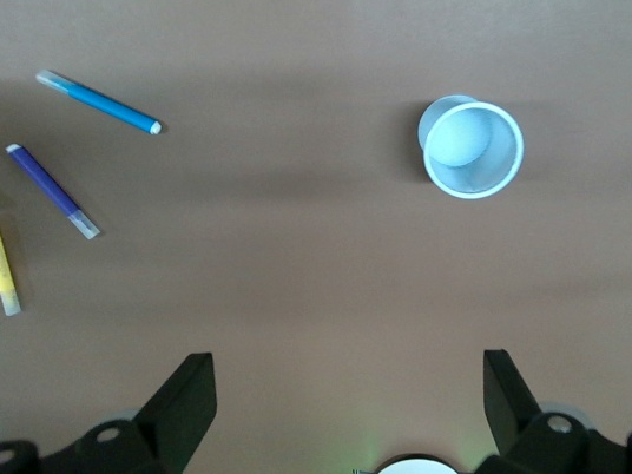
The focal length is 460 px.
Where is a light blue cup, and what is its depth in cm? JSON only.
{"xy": [469, 138], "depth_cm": 49.9}
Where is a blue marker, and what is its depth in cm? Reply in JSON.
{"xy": [77, 91], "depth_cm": 48.6}
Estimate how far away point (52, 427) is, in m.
0.656
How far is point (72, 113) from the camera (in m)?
0.503
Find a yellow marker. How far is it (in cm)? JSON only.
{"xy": [8, 296], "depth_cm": 57.3}
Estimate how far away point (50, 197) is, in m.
0.530
